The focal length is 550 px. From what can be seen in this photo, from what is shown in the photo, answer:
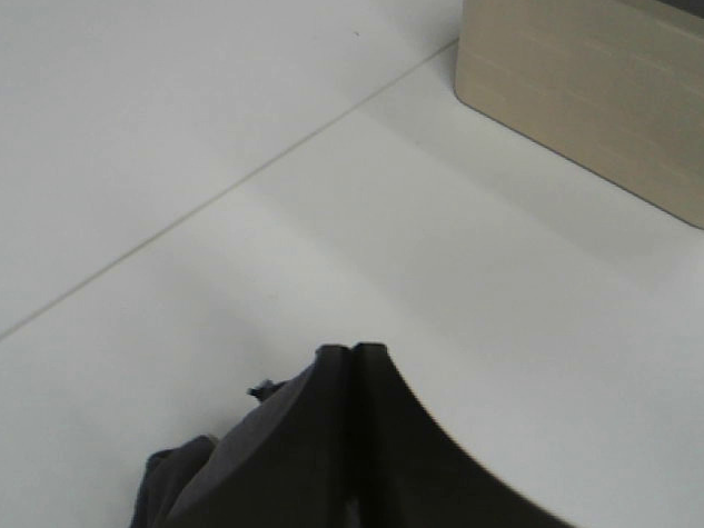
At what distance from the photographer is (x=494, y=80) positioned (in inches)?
21.55

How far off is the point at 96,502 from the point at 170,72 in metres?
0.46

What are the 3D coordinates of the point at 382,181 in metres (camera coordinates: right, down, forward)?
(0.030, -0.082, 0.543)

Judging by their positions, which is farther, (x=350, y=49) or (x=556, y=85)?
(x=350, y=49)

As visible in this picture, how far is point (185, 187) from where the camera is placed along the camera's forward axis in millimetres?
542

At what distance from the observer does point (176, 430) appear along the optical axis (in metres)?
0.41

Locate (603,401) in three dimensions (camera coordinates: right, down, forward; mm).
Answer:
(191, 104, 426)

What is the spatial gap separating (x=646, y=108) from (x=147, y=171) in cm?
46.3

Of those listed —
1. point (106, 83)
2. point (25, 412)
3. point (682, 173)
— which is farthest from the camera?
point (106, 83)

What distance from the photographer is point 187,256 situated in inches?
19.60

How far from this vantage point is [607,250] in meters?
0.50

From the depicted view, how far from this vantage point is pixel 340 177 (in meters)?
0.55

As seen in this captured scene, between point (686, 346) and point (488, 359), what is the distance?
0.16 m

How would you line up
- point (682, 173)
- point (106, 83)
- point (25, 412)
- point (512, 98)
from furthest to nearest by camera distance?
point (106, 83), point (512, 98), point (682, 173), point (25, 412)

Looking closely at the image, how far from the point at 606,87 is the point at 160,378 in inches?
17.34

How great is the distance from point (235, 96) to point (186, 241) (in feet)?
0.66

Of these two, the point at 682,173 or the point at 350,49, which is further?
the point at 350,49

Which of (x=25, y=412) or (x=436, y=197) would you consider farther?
(x=436, y=197)

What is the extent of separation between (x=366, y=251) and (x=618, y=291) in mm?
219

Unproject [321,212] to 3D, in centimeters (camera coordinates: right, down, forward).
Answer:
(-2.9, -4.9, 52.3)

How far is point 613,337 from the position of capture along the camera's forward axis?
0.45m

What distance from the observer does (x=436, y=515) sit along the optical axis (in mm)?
62

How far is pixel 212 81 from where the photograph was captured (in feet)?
2.05
